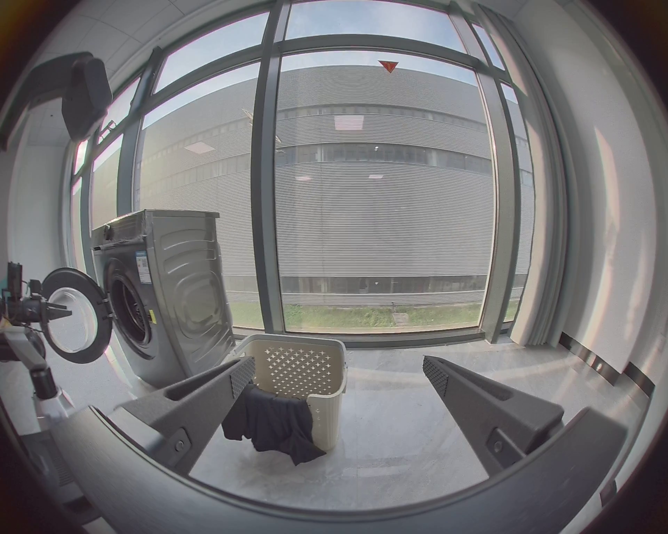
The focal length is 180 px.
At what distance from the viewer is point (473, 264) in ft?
3.33

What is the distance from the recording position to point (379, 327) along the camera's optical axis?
1.14 m

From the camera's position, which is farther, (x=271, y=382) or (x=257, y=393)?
(x=271, y=382)

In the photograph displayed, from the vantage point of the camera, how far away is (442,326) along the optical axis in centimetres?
112.2

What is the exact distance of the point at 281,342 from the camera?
647 mm

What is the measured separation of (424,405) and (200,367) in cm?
99.1

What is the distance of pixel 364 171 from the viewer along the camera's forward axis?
922 millimetres

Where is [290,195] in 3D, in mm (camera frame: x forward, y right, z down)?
(980, -246, -405)

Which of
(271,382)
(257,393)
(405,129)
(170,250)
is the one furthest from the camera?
(405,129)

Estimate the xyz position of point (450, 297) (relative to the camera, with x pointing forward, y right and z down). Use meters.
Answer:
(1.073, 0.784, 0.209)

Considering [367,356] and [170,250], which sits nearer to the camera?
[170,250]

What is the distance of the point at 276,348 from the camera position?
0.65 meters

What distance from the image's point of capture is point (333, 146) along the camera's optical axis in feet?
2.92

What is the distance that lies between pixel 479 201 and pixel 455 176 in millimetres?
236

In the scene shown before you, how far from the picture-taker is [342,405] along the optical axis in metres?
0.68

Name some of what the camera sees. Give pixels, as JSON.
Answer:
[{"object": "plain white wall", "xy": [605, 230]}, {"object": "dark skirting", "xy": [608, 365]}]

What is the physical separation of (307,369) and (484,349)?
1.15 metres

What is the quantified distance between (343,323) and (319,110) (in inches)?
51.36
